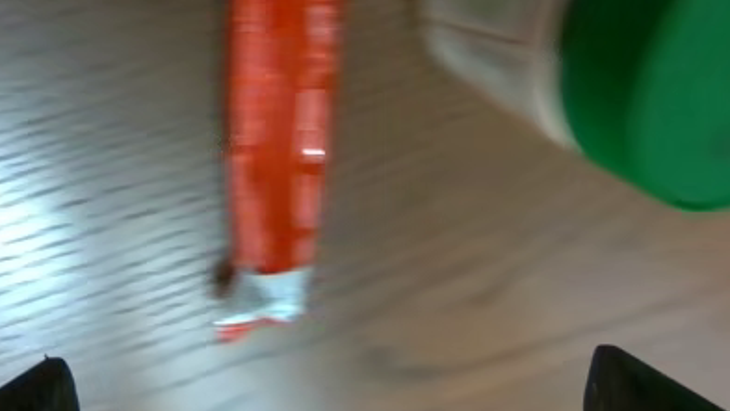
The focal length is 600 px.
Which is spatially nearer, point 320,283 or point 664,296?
point 320,283

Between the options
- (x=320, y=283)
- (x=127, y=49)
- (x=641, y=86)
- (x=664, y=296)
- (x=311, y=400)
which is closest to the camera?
(x=641, y=86)

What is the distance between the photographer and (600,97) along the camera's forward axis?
0.392ft

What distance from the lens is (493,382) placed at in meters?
0.28

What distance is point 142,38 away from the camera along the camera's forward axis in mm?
146

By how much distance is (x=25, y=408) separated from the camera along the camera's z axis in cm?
7.8

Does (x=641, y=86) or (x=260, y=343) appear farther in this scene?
(x=260, y=343)

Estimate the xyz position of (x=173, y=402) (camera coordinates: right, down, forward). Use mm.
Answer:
(-69, 71, 213)

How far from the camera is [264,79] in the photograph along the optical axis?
0.477ft

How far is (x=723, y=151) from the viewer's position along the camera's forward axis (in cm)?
12.6

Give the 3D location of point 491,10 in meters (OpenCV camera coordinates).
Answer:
(0.029, -0.046, 0.142)

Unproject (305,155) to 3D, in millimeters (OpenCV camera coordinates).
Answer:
(-16, -13, 161)

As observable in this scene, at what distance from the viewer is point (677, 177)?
0.12 m

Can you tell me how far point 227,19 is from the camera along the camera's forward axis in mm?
153

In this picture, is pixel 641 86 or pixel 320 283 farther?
pixel 320 283

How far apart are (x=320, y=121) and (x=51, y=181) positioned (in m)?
0.07

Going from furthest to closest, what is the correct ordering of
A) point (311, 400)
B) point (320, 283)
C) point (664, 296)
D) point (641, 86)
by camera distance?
point (664, 296)
point (311, 400)
point (320, 283)
point (641, 86)

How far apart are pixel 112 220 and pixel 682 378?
0.32 m

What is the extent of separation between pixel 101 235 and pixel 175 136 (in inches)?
1.47

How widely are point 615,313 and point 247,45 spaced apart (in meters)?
0.23

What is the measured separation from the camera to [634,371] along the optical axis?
8.7cm

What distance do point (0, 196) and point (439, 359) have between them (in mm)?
179

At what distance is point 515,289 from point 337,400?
0.282 ft
